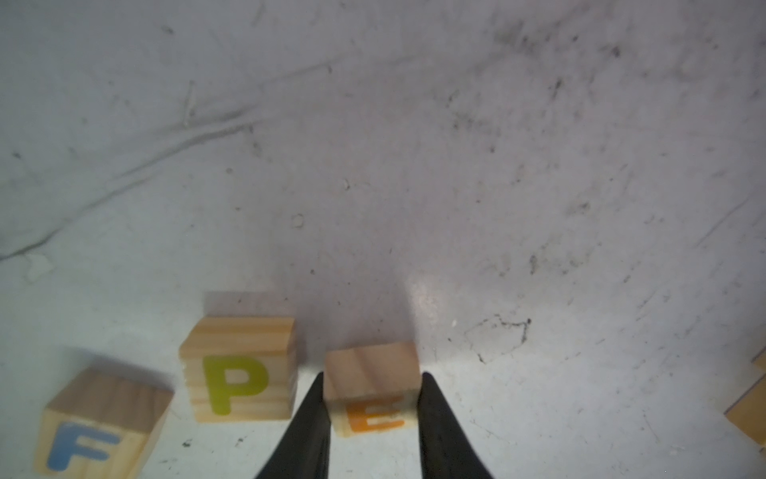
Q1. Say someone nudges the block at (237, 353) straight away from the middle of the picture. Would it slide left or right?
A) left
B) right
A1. A)

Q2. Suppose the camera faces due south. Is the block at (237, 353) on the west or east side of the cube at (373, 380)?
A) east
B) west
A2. A)

